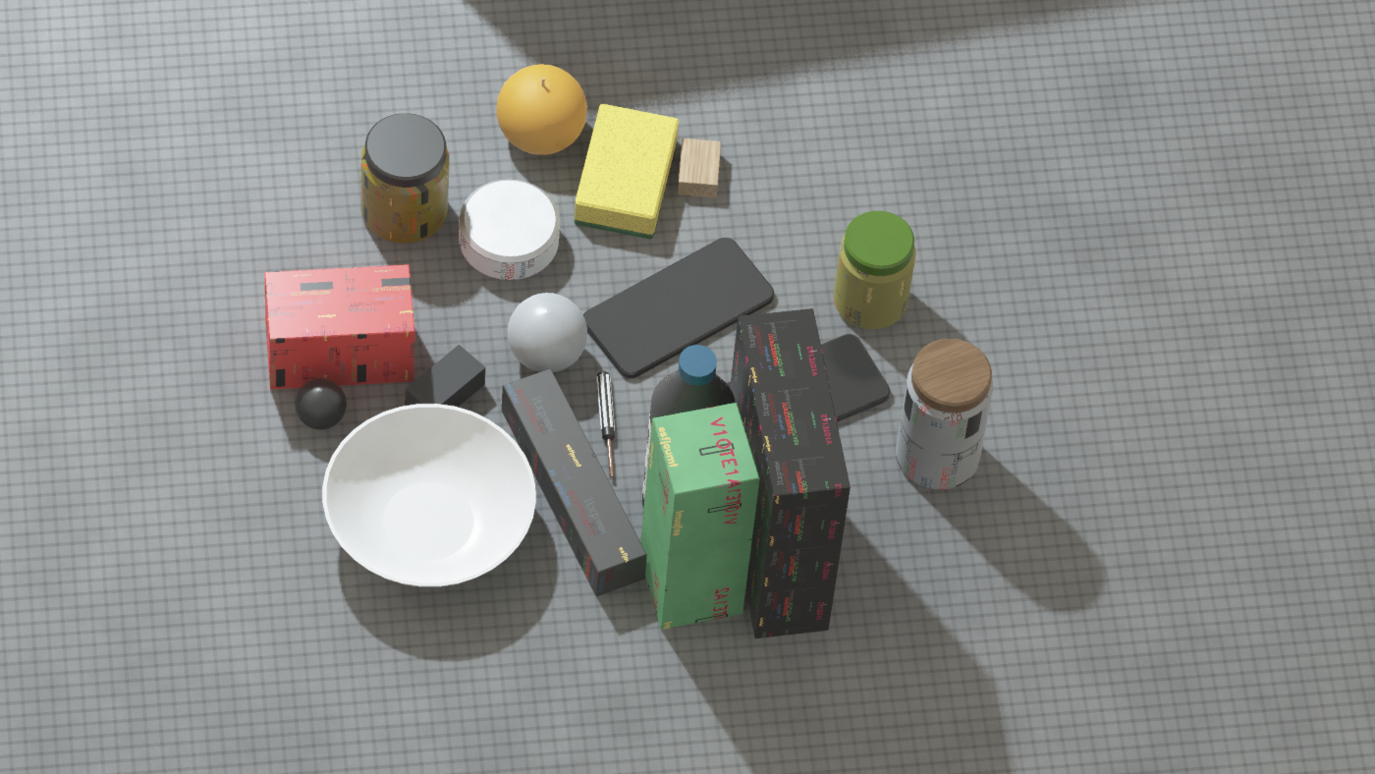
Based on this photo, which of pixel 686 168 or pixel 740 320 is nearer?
pixel 740 320

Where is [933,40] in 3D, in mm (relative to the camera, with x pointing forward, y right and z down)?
(4870, 215, -303)

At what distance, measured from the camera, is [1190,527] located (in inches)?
181.80

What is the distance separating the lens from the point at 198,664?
177.04 inches

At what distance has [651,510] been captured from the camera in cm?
447.5

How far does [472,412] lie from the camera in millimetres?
4584

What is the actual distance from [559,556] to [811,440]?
0.974 ft

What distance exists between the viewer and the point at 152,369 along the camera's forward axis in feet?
15.237

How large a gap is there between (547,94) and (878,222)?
0.311 meters

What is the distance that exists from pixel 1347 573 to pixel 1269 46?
535 millimetres

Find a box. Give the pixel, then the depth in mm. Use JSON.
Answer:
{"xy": [574, 482], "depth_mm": 4561}

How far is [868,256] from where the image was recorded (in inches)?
182.20

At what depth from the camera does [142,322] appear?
15.317 ft

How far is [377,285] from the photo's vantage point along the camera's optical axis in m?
4.608

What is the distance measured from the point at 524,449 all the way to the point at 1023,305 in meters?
0.452

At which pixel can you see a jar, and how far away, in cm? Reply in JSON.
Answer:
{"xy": [405, 178], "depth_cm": 464.3}

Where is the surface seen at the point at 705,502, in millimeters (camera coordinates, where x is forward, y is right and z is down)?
(4380, 14, 91)
